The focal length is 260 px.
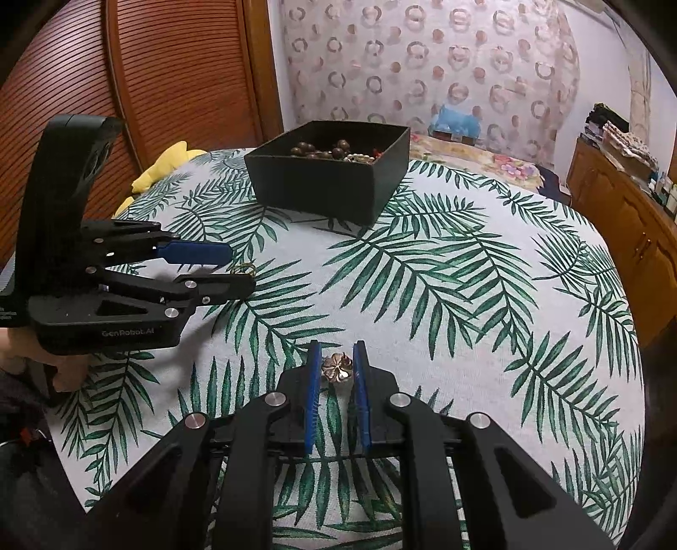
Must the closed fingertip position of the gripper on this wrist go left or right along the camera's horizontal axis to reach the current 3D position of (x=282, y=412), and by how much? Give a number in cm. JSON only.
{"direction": "left", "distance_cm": 1.8}

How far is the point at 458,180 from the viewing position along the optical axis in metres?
0.27

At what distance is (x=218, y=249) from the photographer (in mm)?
185

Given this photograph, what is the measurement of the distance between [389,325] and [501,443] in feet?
0.34

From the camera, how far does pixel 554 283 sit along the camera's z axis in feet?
0.52

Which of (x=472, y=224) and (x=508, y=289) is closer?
(x=508, y=289)

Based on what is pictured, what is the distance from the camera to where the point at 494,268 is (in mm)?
175

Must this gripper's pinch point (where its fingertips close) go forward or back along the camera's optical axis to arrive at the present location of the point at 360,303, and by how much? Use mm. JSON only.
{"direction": "forward", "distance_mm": 36}

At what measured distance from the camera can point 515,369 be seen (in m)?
0.12

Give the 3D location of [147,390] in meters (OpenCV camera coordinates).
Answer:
(-0.128, 0.071, 0.130)

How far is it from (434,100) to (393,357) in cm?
208.7

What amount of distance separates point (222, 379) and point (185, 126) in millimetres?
1152

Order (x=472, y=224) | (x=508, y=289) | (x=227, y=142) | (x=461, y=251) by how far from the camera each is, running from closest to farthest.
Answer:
(x=508, y=289)
(x=461, y=251)
(x=472, y=224)
(x=227, y=142)

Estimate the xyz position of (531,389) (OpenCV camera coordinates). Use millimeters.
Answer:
(114, 61, 112)

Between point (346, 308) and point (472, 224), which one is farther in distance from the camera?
point (472, 224)

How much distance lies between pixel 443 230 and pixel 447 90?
1964 millimetres

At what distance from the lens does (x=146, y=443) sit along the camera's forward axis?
0.11 m

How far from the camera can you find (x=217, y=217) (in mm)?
252

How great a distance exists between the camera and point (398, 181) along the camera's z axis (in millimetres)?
251

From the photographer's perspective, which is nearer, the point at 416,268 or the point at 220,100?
the point at 416,268

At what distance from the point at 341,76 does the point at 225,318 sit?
2229 millimetres

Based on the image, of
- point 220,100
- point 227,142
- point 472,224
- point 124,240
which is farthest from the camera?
point 227,142

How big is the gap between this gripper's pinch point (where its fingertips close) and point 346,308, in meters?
0.04

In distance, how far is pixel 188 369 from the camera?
0.463 feet

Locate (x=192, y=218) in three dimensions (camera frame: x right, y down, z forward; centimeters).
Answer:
(-16.5, -7.6, 25.9)

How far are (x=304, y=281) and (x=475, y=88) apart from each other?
2.06m

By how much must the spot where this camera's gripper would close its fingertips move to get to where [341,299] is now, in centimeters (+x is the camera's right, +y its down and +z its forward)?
(0.2, -2.8, 4.0)
